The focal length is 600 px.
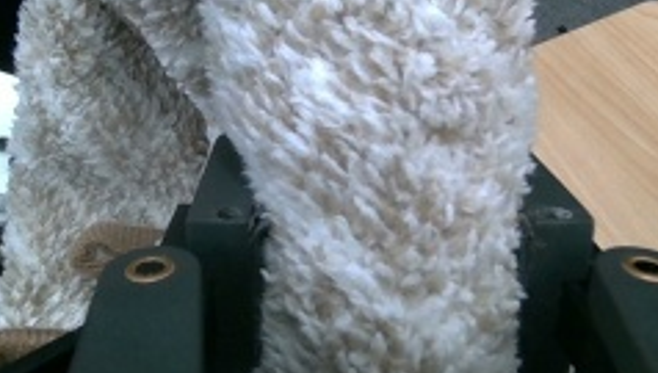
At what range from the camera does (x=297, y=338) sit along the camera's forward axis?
0.080 metres

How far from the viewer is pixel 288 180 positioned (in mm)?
78

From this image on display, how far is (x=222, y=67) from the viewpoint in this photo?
0.264 feet

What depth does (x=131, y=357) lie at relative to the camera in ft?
0.195

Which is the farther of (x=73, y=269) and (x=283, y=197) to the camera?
(x=73, y=269)

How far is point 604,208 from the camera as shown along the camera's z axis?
43.0 centimetres

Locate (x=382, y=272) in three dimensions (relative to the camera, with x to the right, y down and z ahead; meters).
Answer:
(0.007, 0.011, 0.077)

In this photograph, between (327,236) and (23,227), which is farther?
(23,227)

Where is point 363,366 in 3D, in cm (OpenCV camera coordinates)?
(0.4, 2.3, 7.8)

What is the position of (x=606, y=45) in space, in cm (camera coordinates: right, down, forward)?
(23.4, -11.9, 50.4)

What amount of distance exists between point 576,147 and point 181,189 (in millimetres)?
396

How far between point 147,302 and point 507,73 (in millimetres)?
52

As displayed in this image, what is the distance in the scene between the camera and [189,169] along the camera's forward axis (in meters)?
0.128

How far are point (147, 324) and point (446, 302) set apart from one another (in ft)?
0.120

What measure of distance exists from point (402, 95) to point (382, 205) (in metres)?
0.014

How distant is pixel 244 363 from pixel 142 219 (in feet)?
0.198

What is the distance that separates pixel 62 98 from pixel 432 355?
3.06 inches

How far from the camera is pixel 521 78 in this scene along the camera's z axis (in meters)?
0.078

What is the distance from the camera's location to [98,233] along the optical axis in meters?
0.127

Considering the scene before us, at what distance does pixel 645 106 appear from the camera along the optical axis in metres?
0.468

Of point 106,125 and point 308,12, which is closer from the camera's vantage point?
point 308,12
